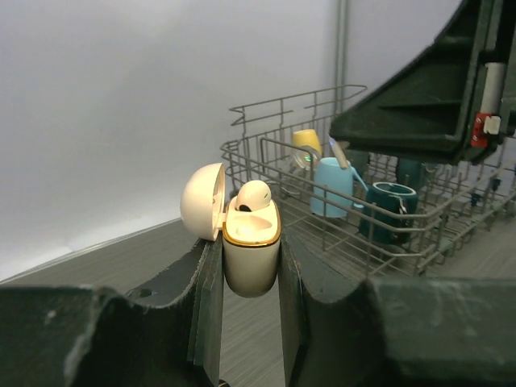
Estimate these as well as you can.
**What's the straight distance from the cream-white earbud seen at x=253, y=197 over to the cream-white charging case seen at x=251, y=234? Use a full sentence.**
The Euclidean distance from the cream-white earbud seen at x=253, y=197 to the cream-white charging case seen at x=251, y=234 measures 2.4 centimetres.

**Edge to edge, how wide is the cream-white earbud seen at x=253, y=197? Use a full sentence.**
To fit around the cream-white earbud seen at x=253, y=197, the fingers should spread 1.5 centimetres.

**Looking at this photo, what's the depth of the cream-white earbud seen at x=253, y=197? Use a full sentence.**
The distance between the lens and the cream-white earbud seen at x=253, y=197 is 13.7 centimetres.

